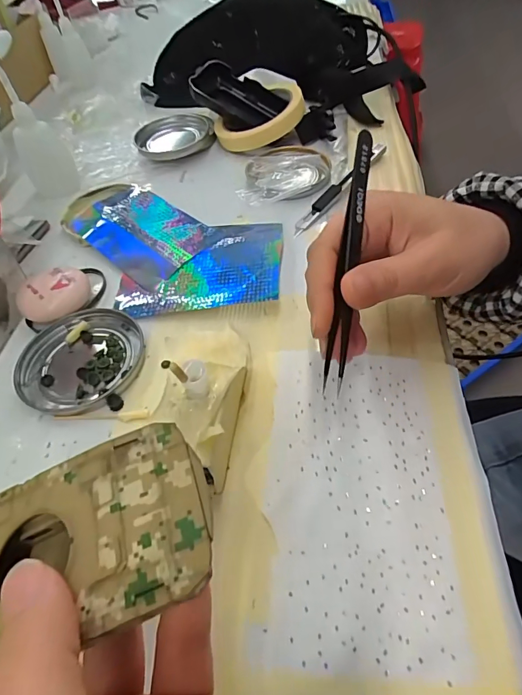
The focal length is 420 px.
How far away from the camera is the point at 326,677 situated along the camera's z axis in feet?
0.56

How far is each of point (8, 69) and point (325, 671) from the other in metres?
0.78

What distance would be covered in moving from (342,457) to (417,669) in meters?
0.09

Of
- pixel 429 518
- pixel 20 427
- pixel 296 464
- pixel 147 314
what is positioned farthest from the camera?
pixel 147 314

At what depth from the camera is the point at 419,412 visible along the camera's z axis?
0.23 meters

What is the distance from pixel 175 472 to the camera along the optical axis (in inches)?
5.05

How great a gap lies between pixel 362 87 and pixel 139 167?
25.5 cm

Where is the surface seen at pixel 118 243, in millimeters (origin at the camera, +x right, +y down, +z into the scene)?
(-117, -86, 344)

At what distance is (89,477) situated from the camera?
133mm

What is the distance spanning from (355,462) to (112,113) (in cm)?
50.7

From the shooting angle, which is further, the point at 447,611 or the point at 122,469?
the point at 447,611

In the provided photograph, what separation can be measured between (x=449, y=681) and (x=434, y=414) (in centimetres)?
11.3

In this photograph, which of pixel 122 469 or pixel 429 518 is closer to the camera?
pixel 122 469

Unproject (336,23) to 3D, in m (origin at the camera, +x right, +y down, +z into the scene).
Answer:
(0.089, -0.383, 0.474)

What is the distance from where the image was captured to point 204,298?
0.29m

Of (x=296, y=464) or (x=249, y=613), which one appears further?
(x=296, y=464)

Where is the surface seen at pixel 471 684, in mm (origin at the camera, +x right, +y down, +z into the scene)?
(79, 125, 163)

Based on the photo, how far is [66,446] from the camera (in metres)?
0.24

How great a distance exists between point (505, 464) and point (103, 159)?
1.659 feet

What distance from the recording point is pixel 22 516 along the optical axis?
0.13 m

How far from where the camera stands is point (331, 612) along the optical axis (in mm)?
183

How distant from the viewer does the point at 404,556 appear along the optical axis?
19.2cm

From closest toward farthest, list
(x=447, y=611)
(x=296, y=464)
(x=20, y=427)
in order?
1. (x=447, y=611)
2. (x=296, y=464)
3. (x=20, y=427)
